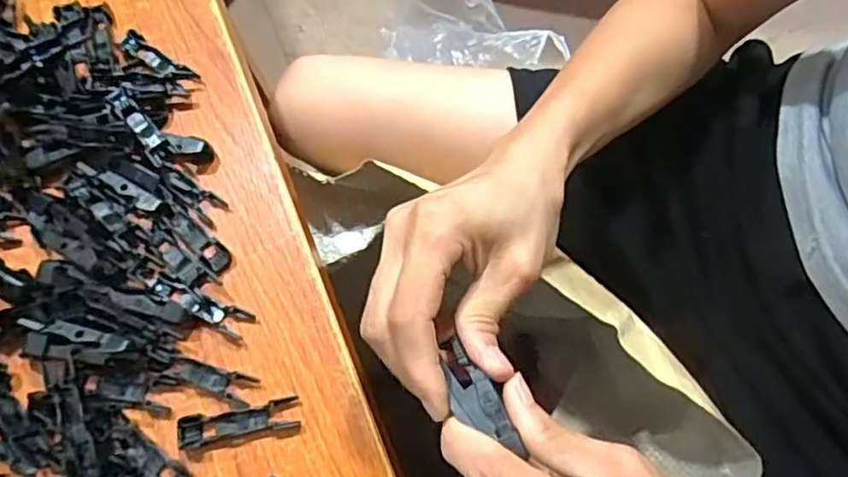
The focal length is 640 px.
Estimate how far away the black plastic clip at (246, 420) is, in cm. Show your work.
Edges: (177, 443), (299, 421)
Real size ≈ 5.7 cm
Size in the image = √((299 − 177)² + (443 − 421)²) = 124 px
Depth = focal length × real size / size in the image = 640 × 5.7 / 124 = 29.4 cm
